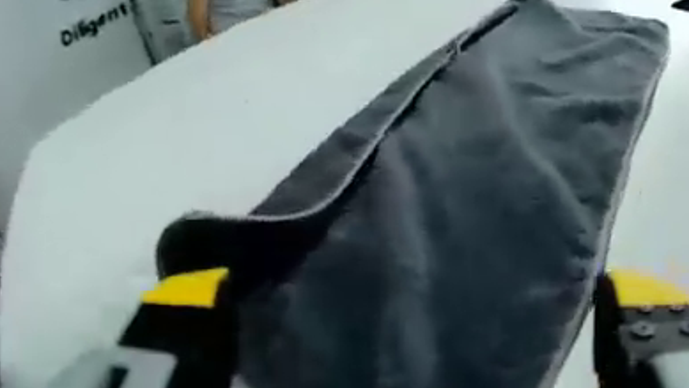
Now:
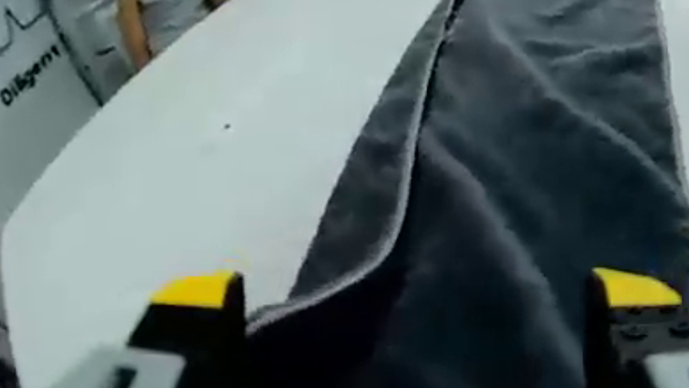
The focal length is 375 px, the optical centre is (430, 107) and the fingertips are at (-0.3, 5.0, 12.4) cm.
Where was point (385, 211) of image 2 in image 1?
[328, 186]
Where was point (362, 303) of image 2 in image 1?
[278, 243]
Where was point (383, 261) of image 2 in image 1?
[305, 217]
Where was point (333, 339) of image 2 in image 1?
[247, 264]
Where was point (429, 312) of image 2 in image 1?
[327, 268]
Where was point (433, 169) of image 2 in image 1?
[382, 165]
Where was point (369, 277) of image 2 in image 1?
[286, 222]
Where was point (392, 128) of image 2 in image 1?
[366, 126]
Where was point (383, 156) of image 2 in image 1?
[348, 146]
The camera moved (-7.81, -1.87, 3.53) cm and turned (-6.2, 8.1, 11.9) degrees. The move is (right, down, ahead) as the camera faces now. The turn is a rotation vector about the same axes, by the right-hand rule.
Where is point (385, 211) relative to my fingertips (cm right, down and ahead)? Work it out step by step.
Match in image 1: (328, 186)
Lens distortion: small
Without the rotation = (328, 186) rotated by (6.2, -8.1, -11.9) degrees = (287, 173)
Parallax in x = 287 - 385 = -98 px
Pixels from centre = 287 - 430 = -143 px
Depth = (focal length × move right - pixels from centre × move ahead) / parallax = (375 × (-7.81) - (-143) × 3.53) / (-98) = (-2928.75 - (-504.79)) / (-98) = -2423.96 / (-98) = 24.7 cm
Right of the camera ≈ -3.1 cm
Down from the camera ≈ 7.1 cm
Offset = (right, down, depth) - fingertips = (-3.1, 7.1, 24.7) - (-0.3, 5.0, 12.4) = (-2.8, 2.1, 12.3) cm
Would closing now pinch that exact spot? no
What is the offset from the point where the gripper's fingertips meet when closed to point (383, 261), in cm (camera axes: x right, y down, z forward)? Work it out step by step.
Match in image 1: (305, 217)
Lens distortion: small
Without the rotation = (305, 217) rotated by (6.2, -8.1, -11.9) degrees = (270, 208)
Parallax in x = 270 - 383 = -113 px
Pixels from centre = 270 - 430 = -160 px
Depth = (focal length × move right - pixels from centre × move ahead) / parallax = (375 × (-7.81) - (-160) × 3.53) / (-113) = (-2928.75 - (-564.8)) / (-113) = -2363.95 / (-113) = 20.9 cm
Right of the camera ≈ -2.8 cm
Down from the camera ≈ 9.2 cm
Offset = (right, down, depth) - fingertips = (-2.8, 9.2, 20.9) - (-0.3, 5.0, 12.4) = (-2.5, 4.2, 8.5) cm
Would closing now pinch that exact spot? no
